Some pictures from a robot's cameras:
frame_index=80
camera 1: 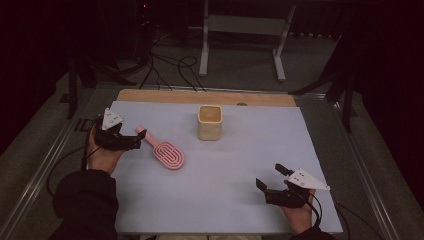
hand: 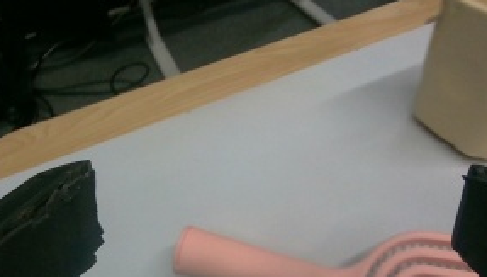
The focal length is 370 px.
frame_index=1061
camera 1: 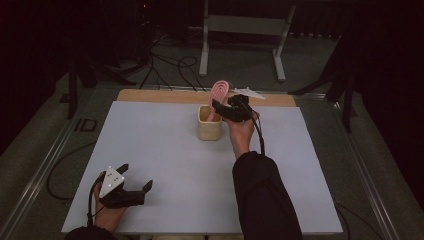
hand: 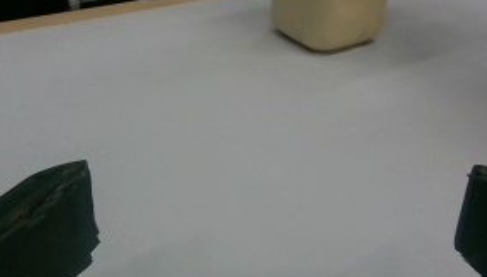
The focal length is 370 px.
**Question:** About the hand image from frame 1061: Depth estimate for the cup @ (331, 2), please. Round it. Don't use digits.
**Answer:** twenty-nine centimetres

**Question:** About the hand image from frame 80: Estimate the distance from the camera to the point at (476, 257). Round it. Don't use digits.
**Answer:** nine centimetres

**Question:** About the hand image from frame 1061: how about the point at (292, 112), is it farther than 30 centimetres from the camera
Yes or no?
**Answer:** no

